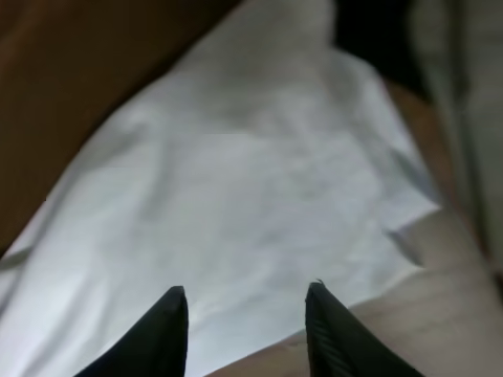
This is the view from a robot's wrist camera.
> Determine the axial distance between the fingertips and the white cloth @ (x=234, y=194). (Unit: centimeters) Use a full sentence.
Counting only the direction the gripper points, the white cloth @ (x=234, y=194) is ahead of the jaw tips by 9.5 cm.
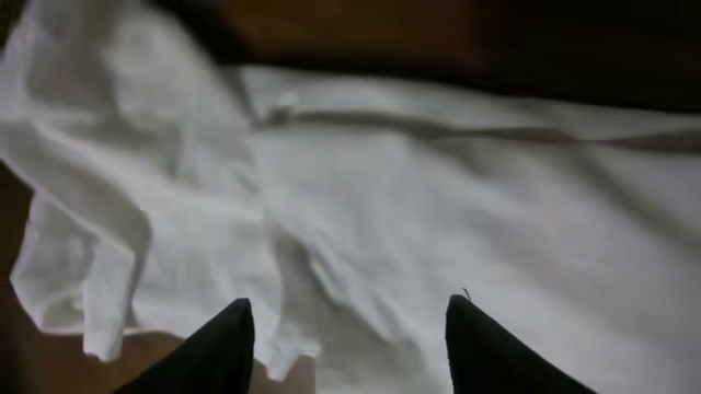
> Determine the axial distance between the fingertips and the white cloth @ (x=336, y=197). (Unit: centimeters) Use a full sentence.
Counting only the direction the gripper points, the white cloth @ (x=336, y=197) is ahead of the jaw tips by 11.8 cm.
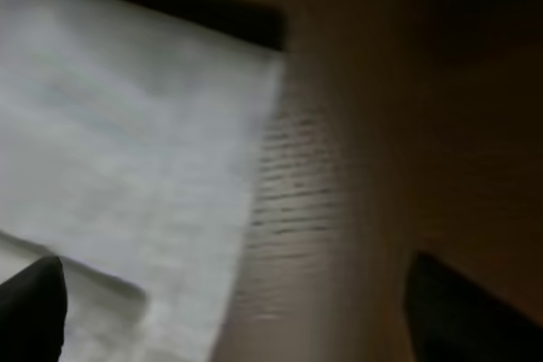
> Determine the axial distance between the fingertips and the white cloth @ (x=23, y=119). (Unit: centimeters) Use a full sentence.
Counting only the direction the gripper points, the white cloth @ (x=23, y=119) is ahead of the jaw tips by 6.6 cm.
